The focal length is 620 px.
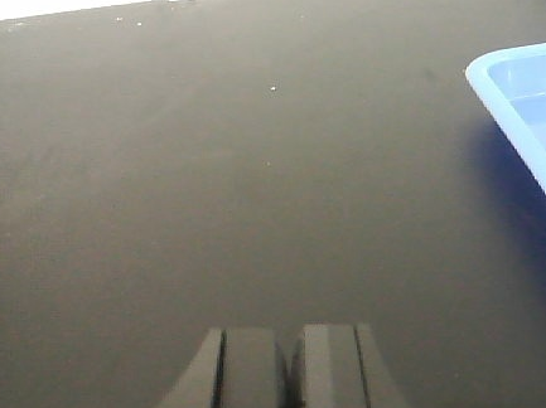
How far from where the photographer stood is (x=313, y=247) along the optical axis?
337mm

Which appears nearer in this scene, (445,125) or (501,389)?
(501,389)

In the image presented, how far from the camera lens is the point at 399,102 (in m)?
0.461

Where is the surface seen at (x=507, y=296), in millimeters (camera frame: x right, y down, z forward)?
(109, 43, 286)

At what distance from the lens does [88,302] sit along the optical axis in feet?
1.072

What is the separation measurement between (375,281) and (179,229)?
0.125m

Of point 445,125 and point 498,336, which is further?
point 445,125

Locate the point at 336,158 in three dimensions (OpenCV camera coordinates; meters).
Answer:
(0.042, -0.031, 0.409)

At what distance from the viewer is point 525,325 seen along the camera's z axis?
0.271m

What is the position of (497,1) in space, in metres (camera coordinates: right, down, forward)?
(0.218, -0.197, 0.603)

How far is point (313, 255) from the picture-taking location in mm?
332

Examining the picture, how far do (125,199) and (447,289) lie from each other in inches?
8.45

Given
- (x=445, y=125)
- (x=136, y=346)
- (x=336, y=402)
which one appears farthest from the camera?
(x=445, y=125)

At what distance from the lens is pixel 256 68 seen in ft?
1.819

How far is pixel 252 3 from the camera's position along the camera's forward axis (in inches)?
27.60

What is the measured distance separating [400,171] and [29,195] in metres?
0.247

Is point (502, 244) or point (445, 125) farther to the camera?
point (445, 125)

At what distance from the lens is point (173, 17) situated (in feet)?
2.280

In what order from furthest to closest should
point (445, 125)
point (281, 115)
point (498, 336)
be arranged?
point (281, 115) > point (445, 125) > point (498, 336)

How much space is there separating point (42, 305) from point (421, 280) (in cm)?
19.7

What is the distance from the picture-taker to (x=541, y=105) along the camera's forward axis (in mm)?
420

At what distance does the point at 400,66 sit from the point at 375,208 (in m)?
0.201

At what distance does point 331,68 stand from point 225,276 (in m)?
0.266
